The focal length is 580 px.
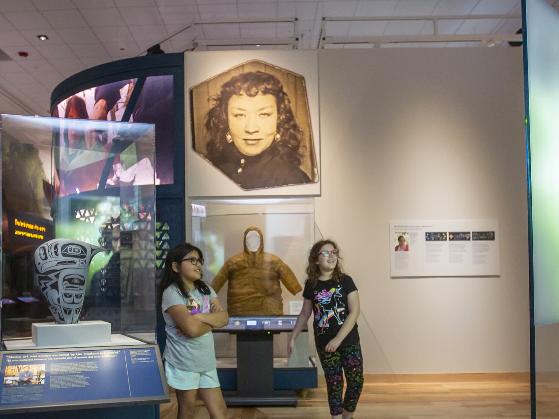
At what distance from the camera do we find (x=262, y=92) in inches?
247

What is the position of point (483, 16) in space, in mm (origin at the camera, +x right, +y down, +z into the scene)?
(2348, -2200, 7165)

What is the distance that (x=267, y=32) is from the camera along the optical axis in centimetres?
841

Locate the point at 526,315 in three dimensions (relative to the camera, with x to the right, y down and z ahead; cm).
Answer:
(266, 118, 632)

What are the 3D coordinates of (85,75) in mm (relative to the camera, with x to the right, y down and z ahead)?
(-2223, -1500, 6680)

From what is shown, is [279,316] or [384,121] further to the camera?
[384,121]

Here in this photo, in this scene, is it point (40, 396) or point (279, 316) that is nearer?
point (40, 396)

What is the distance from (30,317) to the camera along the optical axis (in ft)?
9.17

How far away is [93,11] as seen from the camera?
24.7 ft

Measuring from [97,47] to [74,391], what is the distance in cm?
718

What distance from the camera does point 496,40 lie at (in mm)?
7153

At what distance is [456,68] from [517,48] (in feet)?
2.40

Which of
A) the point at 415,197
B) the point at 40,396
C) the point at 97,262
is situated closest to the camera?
the point at 40,396

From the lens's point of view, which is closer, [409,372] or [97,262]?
[97,262]

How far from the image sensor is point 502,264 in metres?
6.38

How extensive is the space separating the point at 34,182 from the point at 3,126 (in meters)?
0.31

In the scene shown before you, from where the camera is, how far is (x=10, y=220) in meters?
2.81

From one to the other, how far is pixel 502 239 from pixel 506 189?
0.55 metres

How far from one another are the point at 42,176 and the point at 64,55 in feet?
21.4

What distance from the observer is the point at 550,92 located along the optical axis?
192 centimetres

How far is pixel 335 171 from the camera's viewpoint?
6.38m

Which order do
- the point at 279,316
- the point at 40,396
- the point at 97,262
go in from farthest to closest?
the point at 279,316 > the point at 97,262 > the point at 40,396

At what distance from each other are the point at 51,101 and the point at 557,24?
6547 millimetres
